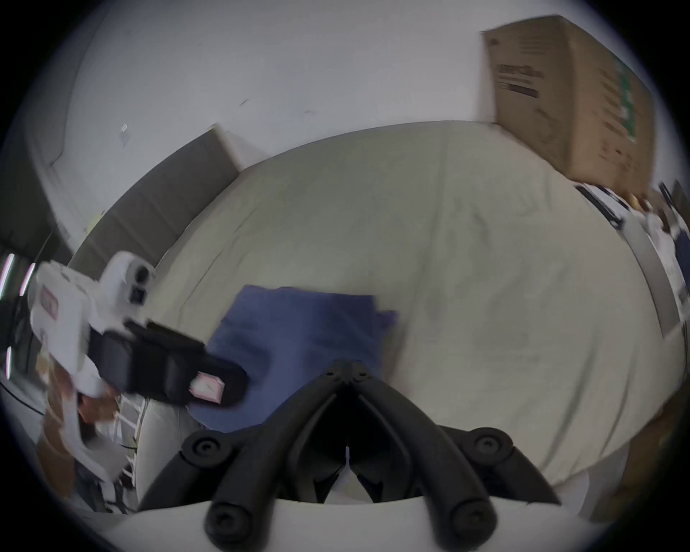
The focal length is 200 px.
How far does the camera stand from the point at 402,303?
23.8 centimetres

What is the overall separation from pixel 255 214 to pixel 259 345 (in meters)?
0.41

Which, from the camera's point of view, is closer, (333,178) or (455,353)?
(455,353)

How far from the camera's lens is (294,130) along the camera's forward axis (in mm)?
908

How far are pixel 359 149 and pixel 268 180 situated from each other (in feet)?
1.17

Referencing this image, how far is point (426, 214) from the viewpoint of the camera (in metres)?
0.32

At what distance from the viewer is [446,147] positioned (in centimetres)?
47.9

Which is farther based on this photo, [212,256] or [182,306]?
[212,256]

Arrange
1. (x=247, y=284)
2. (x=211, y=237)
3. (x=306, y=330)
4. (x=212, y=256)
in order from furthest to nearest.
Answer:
(x=211, y=237) > (x=212, y=256) > (x=247, y=284) > (x=306, y=330)

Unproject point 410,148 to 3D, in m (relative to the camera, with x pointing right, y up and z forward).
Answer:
(0.198, 0.386, 0.523)

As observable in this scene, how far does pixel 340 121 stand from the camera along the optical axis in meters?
0.84

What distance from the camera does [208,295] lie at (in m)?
0.36

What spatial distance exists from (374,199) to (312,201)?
0.508 ft

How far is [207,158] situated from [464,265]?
1.27 meters

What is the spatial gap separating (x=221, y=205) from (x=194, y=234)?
17.3 cm

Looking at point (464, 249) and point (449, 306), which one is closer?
point (449, 306)

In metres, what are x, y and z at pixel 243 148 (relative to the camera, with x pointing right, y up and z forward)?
(-0.636, 0.797, 1.017)

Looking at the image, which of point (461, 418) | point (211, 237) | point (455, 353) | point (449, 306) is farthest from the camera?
point (211, 237)

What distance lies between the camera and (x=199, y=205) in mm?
841

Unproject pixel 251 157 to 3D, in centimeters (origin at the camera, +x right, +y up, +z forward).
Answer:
(-58.8, 74.9, 106.8)

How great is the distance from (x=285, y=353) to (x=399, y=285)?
16.6 centimetres

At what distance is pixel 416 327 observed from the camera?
0.21 m

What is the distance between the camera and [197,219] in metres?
0.77
